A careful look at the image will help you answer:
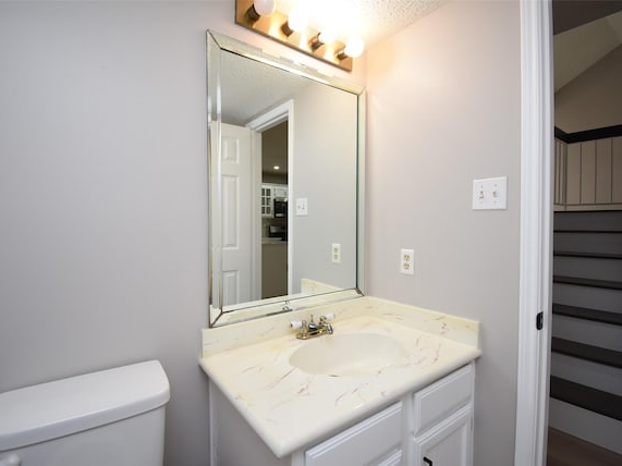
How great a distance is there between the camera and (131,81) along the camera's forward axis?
944 millimetres

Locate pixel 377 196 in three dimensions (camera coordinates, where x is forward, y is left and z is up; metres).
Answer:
(1.55, -0.33, 0.19)

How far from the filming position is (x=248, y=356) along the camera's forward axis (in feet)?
3.55

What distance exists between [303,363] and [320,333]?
6.0 inches

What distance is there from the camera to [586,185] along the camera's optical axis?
401 centimetres

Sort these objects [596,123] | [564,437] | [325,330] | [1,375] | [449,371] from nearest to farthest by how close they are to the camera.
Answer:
[1,375]
[449,371]
[325,330]
[564,437]
[596,123]

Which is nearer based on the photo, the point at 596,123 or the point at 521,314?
the point at 521,314

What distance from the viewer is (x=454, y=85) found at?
125 centimetres

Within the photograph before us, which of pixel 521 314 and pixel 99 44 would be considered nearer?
pixel 99 44

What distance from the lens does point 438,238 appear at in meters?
1.31

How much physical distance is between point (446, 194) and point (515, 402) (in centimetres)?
81

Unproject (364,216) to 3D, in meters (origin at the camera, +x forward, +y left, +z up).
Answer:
(1.58, -0.27, 0.09)

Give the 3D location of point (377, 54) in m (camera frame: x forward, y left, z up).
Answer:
(1.53, -0.33, 0.90)

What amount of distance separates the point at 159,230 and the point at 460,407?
1270mm

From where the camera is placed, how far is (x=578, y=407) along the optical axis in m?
1.80

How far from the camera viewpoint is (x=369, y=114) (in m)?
1.57

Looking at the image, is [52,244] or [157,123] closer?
[52,244]

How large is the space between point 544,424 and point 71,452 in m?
1.48

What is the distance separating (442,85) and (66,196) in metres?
1.42

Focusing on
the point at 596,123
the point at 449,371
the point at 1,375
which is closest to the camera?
the point at 1,375

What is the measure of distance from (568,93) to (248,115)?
5.00m

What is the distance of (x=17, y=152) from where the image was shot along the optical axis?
2.57 ft

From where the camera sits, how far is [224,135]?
1155 mm
